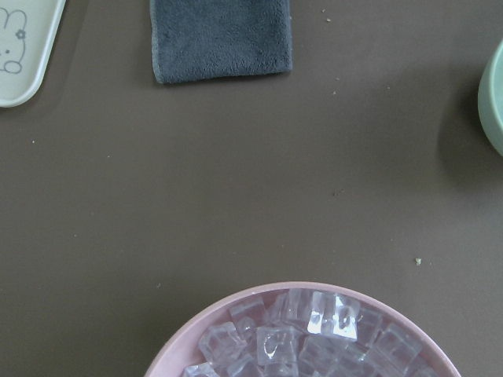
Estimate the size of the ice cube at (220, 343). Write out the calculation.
True size ≈ 2.9 cm
Edges: (209, 327), (233, 361)
Apparent size = sqrt((233 - 209)^2 + (361 - 327)^2) = 42 px
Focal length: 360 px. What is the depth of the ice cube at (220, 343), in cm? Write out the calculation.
Distance = focal length * true size / apparent size = 360 * 2.9 / 42 = 24.9 cm
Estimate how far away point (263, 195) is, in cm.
31.5
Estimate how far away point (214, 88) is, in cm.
32.9
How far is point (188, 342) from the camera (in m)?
0.250
